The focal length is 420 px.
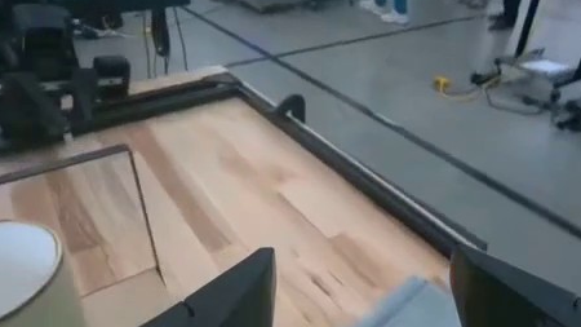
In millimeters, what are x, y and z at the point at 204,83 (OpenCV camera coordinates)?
(-172, -161, 878)

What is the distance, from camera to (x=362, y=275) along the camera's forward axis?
45.7cm

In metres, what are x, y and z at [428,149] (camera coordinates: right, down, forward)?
(0.797, -0.082, 2.375)

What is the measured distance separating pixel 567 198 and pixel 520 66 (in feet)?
5.000

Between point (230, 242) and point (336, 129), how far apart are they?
2127mm

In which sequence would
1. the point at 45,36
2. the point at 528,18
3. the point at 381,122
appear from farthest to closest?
the point at 528,18, the point at 381,122, the point at 45,36

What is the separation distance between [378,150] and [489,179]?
0.614 metres

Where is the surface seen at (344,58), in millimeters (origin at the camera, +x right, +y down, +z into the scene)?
(467, -894, 3632)

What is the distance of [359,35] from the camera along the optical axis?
415.0 centimetres

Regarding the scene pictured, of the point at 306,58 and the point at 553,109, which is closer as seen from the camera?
the point at 553,109

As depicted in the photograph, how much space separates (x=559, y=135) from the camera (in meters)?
2.507

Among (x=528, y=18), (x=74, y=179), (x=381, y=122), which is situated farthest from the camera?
(x=528, y=18)

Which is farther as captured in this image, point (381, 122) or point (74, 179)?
point (381, 122)

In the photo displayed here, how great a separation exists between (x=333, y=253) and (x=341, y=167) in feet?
0.573

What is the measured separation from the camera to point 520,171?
216.5 cm

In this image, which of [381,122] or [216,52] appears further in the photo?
[216,52]

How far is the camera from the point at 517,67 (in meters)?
3.138

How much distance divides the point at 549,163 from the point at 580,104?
80.5 cm

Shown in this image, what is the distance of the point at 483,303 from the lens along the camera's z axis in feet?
0.271

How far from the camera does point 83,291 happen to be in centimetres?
44.6

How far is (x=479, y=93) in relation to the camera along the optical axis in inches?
119.04

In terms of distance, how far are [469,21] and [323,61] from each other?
6.529ft

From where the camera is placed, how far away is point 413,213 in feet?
1.724
